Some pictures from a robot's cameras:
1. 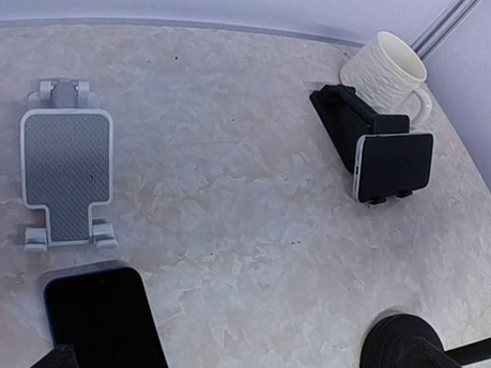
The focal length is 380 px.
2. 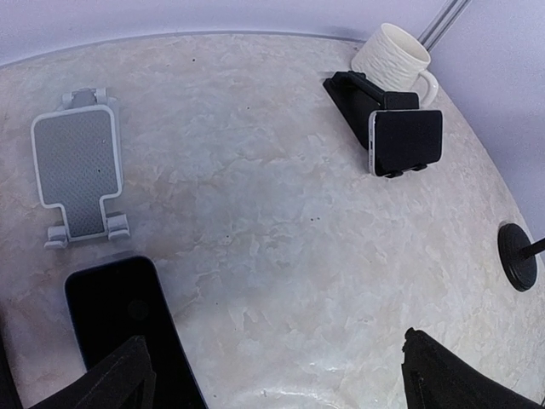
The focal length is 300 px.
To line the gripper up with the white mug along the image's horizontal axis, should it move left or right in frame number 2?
Right
